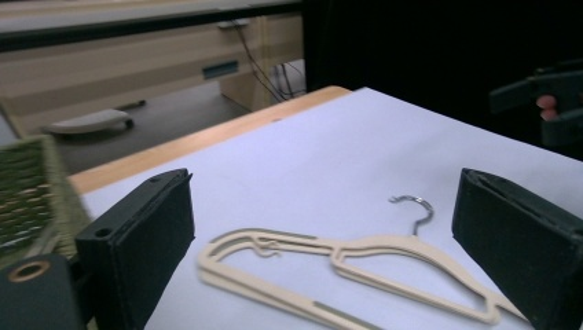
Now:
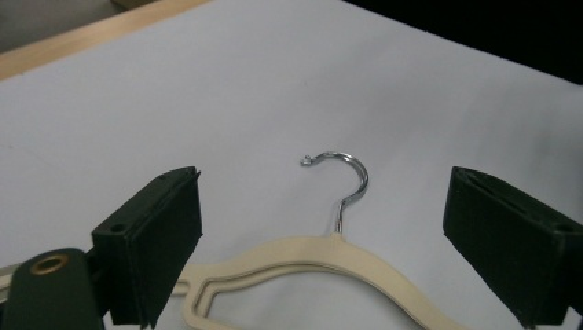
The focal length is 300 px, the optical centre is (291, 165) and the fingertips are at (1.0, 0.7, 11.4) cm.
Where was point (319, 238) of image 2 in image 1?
[403, 237]
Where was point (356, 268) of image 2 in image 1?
[427, 254]
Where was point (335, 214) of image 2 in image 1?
[412, 227]
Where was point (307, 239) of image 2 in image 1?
[396, 236]
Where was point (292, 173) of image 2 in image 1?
[384, 205]
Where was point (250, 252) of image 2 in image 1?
[364, 238]
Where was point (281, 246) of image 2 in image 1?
[381, 238]
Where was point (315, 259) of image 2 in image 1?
[401, 246]
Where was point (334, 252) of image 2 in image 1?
[413, 244]
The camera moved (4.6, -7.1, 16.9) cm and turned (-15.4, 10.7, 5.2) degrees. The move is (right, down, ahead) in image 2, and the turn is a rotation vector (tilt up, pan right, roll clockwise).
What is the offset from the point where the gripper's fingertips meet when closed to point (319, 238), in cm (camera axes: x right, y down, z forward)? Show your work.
In image 1: (403, 237)
Lens distortion: small
Corrected for the turn = (403, 237) rotated by (15.4, -10.7, -5.2) degrees = (343, 146)
Parallax in y = 146 - 238 = -92 px
Pixels from centre = 146 - 165 = -19 px
Depth = (focal length × move down - pixels from centre × move ahead) / parallax = (300 × (-7.1) - (-19) × 16.9) / (-92) = (-2130 - (-321.1)) / (-92) = -1808.9 / (-92) = 19.7 cm
Right of the camera = (x - centre x) × depth / focal length = (319 - 291) × 19.7 / 300 = 1.8 cm
Down from the camera = (y - centre y) × depth / focal length = (238 - 165) × 19.7 / 300 = 4.8 cm
From the fingertips = (right, down, depth) - fingertips = (1.8, 4.8, 19.7) - (1.0, 0.7, 11.4) = (0.8, 4.1, 8.3) cm
Would closing now pinch that exact spot? no
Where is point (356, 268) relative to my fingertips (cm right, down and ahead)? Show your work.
In image 1: (427, 254)
Lens distortion: small
Corrected for the turn = (427, 254) rotated by (15.4, -10.7, -5.2) degrees = (364, 159)
Parallax in y = 159 - 268 = -109 px
Pixels from centre = 159 - 165 = -6 px
Depth = (focal length × move down - pixels from centre × move ahead) / parallax = (300 × (-7.1) - (-6) × 16.9) / (-109) = (-2130 - (-101.4)) / (-109) = -2028.6 / (-109) = 18.6 cm
Right of the camera = (x - centre x) × depth / focal length = (356 - 291) × 18.6 / 300 = 4.0 cm
Down from the camera = (y - centre y) × depth / focal length = (268 - 165) × 18.6 / 300 = 6.4 cm
From the fingertips = (right, down, depth) - fingertips = (4.0, 6.4, 18.6) - (1.0, 0.7, 11.4) = (3.0, 5.7, 7.2) cm
Would closing now pinch that exact spot? no
